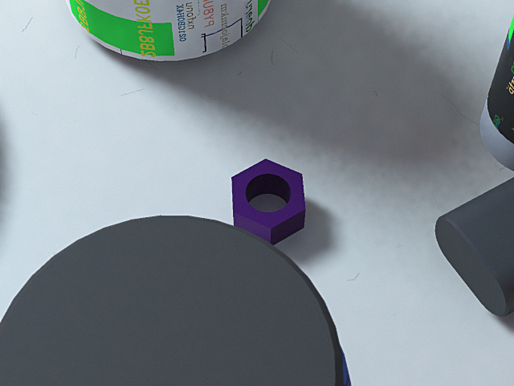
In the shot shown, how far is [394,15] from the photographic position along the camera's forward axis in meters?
0.420

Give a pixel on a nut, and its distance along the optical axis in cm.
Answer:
(271,183), 36.7 cm

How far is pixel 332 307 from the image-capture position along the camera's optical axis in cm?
34.8

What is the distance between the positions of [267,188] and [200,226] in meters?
0.126

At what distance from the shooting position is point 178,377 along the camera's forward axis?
224 mm

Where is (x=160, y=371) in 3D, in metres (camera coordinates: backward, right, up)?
(-0.225, -0.022, -0.040)

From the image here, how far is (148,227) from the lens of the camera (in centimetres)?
24.5

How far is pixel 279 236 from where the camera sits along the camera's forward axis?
35.8 cm

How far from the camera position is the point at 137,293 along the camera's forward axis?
23.5 centimetres

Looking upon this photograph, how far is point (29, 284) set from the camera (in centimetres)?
23.6

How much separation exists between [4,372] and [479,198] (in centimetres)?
18.7

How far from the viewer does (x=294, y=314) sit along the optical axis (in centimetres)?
23.2

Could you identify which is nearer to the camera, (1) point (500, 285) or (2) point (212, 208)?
(1) point (500, 285)

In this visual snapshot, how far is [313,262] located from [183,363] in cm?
13.7

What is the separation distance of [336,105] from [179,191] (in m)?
0.073

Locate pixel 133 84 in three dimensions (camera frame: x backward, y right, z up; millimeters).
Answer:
(-400, -49, 43)

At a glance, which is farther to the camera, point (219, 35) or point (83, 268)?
point (219, 35)
